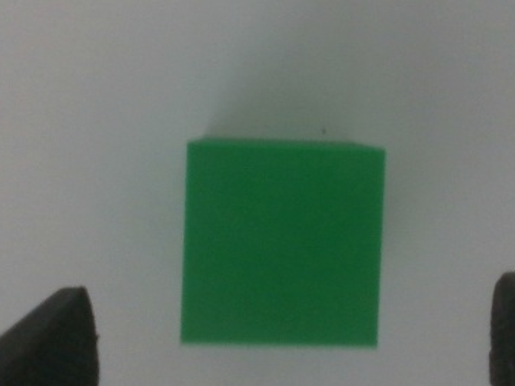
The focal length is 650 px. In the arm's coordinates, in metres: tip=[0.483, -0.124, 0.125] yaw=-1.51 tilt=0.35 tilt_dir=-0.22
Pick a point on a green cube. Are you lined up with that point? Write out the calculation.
Green cube: pixel (283, 195)
Spot straight below the gripper: (278, 285)
Error right in the picture ~ 0.001 m
Error up in the picture ~ 0.022 m
Picture right, in the arm's axes = (cos(yaw), sin(yaw)) = (cos(-1.51), sin(-1.51)) = (0.061, -0.998)
Picture up, in the arm's axes = (-sin(yaw), cos(yaw)) = (0.998, 0.061)
Move = error right * picture right + error up * picture up = 0.001 * (0.061, -0.998) + 0.022 * (0.998, 0.061) = (0.022, 0.000) m
Target = tip + move = (0.483, -0.124) + (0.022, 0.000) = (0.505, -0.124) m
Length of the move = sqrt(0.022**2 + 0.000**2) = 0.022 m
Lined up (within 0.02 m)? 0.022 >= 0.02, so no
